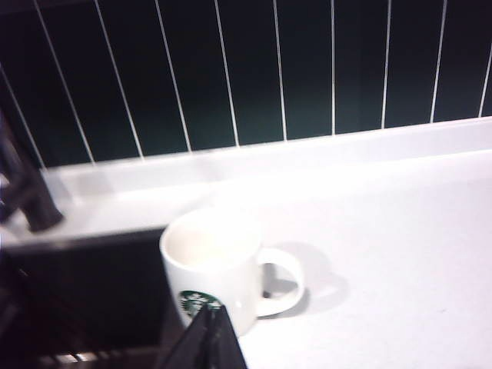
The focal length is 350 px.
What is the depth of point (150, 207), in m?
0.530
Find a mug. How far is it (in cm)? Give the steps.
Pixel: (214, 255)
Endpoints: (208, 208), (252, 324)
Apparent size = sqrt((252 - 208)**2 + (324 - 208)**2) = 124 px
Physical size ~ 11.5 cm
Distance = focal length * physical size / apparent size = 350 * 11.5 / 124 = 32.5 cm
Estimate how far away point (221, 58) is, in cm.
49.4
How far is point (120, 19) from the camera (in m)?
0.466
